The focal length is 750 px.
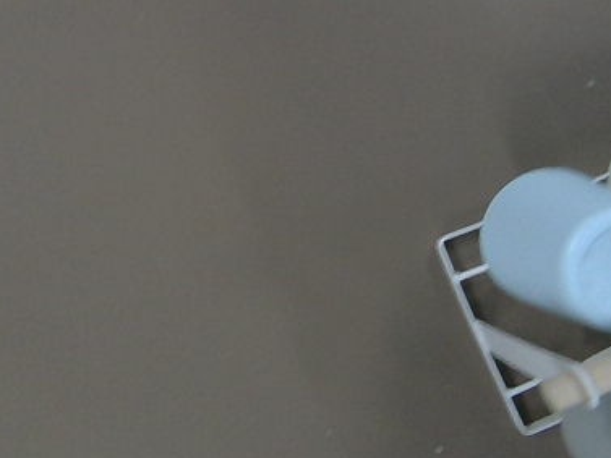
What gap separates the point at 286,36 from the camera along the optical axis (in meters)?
0.479

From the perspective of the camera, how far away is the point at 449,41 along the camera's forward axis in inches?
18.85

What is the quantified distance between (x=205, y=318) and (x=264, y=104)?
0.140 metres

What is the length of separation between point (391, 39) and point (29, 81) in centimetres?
23.3

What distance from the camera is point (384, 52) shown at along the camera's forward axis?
47.9 cm

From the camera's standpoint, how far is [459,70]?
479 mm

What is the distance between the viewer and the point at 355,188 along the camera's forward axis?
1.564 ft

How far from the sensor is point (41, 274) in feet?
1.560

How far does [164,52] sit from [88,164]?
0.284ft

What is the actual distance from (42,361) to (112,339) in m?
0.046

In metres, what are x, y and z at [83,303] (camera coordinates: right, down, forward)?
(-0.139, 0.047, 0.475)

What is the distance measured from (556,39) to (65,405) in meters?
0.387

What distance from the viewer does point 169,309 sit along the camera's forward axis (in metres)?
0.476

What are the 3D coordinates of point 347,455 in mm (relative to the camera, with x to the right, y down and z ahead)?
(26, 140, 475)

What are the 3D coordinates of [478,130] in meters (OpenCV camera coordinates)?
(0.110, -0.063, 0.478)

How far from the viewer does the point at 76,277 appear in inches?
18.72

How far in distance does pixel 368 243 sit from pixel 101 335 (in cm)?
17.7

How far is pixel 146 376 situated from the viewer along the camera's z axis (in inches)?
18.71
